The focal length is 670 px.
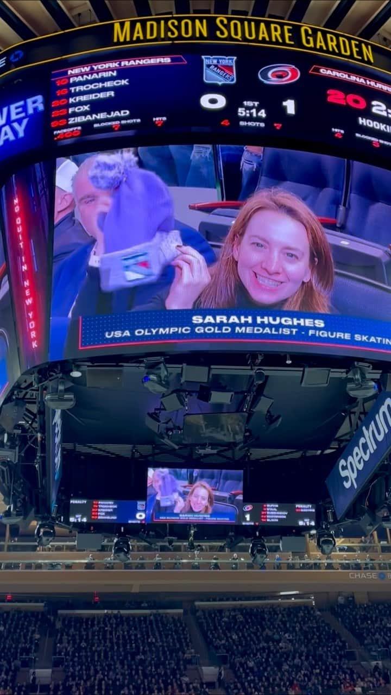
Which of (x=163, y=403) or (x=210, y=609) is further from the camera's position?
(x=210, y=609)

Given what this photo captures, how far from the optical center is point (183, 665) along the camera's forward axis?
21875 millimetres

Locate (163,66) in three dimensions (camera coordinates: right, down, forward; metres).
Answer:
(-0.43, -3.71, 8.87)

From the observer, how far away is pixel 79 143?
28.0 feet

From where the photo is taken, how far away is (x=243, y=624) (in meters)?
24.3

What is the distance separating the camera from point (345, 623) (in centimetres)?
2519

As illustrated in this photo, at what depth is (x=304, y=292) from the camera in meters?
7.77

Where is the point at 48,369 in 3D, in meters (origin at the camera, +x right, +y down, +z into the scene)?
(-1.81, 0.27, 8.23)

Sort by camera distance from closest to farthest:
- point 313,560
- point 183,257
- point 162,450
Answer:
point 183,257 → point 162,450 → point 313,560

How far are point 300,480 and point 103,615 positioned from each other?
15.0 metres

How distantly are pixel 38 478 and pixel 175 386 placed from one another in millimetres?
3889

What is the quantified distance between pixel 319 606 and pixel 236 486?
1743cm

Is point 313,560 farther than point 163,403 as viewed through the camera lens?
Yes

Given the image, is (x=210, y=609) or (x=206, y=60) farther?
(x=210, y=609)

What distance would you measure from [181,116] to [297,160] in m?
1.58

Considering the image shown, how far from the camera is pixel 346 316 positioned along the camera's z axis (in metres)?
7.69

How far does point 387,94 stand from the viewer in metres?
9.30

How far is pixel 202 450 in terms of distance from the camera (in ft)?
38.2

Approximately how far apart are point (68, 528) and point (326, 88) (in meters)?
8.80

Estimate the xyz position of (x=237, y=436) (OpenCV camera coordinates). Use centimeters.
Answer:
(65, 138, 1037)

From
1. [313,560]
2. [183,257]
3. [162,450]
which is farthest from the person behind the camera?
[313,560]

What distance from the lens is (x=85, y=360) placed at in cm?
795

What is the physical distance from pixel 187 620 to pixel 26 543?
22.3 ft
